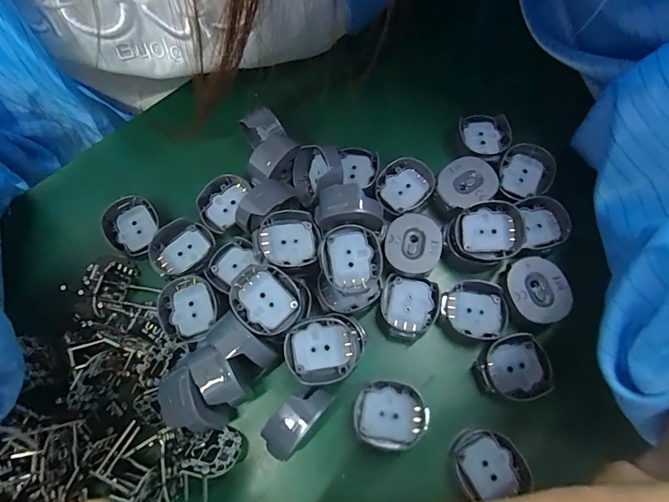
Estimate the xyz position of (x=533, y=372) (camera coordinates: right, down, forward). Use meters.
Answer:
(0.081, 0.050, 0.158)

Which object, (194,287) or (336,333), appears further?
(194,287)

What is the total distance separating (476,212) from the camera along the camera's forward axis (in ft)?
0.550

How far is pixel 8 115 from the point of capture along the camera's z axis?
0.227 meters

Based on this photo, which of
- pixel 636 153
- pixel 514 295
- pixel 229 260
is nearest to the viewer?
pixel 636 153

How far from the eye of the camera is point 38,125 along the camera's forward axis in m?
0.238

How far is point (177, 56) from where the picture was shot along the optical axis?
19.3 centimetres

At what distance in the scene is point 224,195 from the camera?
0.195 m

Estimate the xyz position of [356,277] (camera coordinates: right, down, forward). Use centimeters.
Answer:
(0.9, 1.2, 16.7)

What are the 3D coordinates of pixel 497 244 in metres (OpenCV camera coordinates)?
(0.071, -0.003, 0.168)

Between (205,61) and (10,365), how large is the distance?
0.147 m

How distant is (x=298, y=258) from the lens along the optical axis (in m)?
0.172

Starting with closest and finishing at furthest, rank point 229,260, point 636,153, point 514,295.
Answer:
point 636,153 < point 514,295 < point 229,260

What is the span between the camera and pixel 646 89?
5.03 inches

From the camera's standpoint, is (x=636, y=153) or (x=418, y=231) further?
(x=418, y=231)

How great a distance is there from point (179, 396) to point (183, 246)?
0.229 ft

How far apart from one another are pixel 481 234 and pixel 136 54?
18.2 cm

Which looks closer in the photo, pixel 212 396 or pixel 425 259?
pixel 212 396

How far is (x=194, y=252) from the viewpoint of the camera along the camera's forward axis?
187 mm

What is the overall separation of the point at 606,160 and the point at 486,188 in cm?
4.8

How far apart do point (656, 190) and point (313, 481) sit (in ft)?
0.563

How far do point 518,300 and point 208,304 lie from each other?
13.4 cm

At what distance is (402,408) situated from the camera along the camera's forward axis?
0.511 ft
